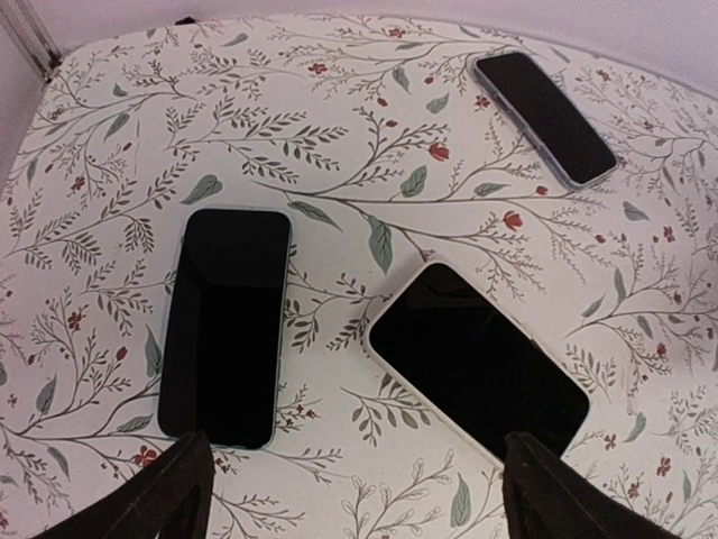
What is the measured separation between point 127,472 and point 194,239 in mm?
158

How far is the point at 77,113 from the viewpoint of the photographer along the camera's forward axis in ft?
0.899

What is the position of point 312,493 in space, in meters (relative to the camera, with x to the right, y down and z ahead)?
(-0.025, 0.132, 0.193)

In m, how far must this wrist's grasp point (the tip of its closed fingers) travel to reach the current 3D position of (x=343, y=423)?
0.121

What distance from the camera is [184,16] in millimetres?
326

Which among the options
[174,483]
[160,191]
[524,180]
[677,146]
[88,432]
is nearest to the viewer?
[174,483]

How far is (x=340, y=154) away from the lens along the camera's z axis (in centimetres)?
26.7

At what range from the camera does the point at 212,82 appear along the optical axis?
0.943ft

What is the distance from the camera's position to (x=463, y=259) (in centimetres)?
24.5

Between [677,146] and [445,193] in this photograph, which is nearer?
[445,193]

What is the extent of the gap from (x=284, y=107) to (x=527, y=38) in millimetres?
275

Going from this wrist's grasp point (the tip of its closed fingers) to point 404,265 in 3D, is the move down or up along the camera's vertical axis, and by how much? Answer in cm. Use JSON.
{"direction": "up", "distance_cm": 5.1}

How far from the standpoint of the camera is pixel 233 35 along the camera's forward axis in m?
0.310

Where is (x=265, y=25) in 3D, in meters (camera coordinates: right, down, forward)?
(-0.088, -0.232, 0.316)

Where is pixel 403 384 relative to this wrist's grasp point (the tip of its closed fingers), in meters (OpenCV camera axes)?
(0.027, 0.016, 0.115)

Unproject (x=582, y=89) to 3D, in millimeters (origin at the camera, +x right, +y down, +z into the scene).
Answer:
(232, -179, 316)

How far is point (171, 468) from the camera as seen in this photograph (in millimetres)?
73

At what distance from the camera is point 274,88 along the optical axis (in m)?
0.287

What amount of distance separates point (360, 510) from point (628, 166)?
35.6 cm

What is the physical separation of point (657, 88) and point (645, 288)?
0.293 m

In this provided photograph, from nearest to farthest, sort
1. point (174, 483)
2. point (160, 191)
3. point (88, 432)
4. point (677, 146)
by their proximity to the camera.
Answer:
point (174, 483)
point (88, 432)
point (160, 191)
point (677, 146)

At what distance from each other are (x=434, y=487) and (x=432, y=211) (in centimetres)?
17.8

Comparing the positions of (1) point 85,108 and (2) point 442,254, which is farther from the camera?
(1) point 85,108

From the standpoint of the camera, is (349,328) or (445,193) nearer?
(349,328)

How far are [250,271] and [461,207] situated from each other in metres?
0.148

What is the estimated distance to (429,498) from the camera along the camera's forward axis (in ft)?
0.640

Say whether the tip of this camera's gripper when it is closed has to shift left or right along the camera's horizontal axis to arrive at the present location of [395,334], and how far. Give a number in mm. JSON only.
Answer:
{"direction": "right", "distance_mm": 22}
